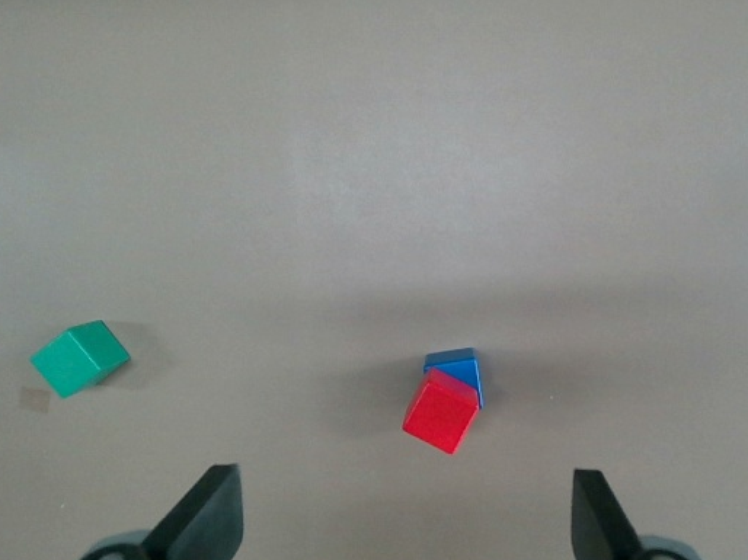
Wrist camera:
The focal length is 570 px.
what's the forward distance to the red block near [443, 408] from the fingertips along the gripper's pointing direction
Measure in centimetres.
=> 30.3 centimetres
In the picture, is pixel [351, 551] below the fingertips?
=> Yes
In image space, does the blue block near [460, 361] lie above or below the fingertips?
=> Above
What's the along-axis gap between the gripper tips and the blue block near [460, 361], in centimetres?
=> 35.3 centimetres
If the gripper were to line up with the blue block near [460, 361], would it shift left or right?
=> Right
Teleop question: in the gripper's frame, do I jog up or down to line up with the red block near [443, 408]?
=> Down
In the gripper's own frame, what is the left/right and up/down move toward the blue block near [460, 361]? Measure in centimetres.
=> Right 2.5 centimetres; down 6.1 centimetres
